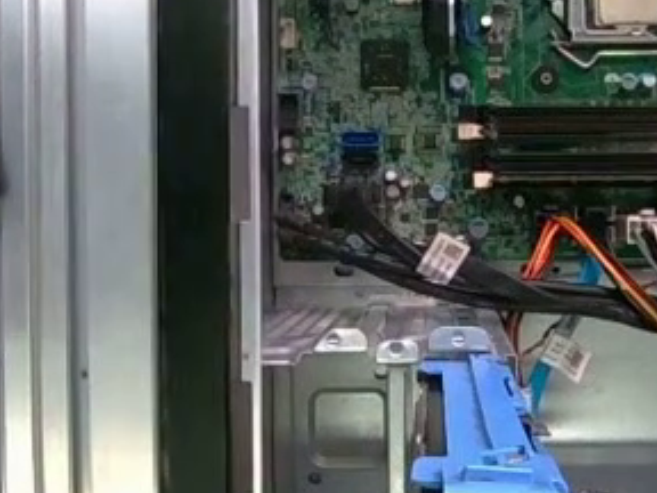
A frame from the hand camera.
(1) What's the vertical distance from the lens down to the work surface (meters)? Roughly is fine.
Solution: The camera is at 0.41 metres.
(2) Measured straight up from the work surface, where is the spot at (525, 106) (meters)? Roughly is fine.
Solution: It's 0.02 metres up.
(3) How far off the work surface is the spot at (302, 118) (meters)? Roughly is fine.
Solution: It's 0.02 metres up.
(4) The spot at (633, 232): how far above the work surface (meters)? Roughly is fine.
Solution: Its height is 0.04 metres.
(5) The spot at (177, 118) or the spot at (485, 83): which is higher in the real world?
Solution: It's the spot at (177, 118).
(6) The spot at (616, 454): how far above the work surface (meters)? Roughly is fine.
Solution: Its height is 0.00 metres.
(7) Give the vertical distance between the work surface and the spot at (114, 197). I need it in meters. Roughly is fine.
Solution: It's 0.00 metres up.
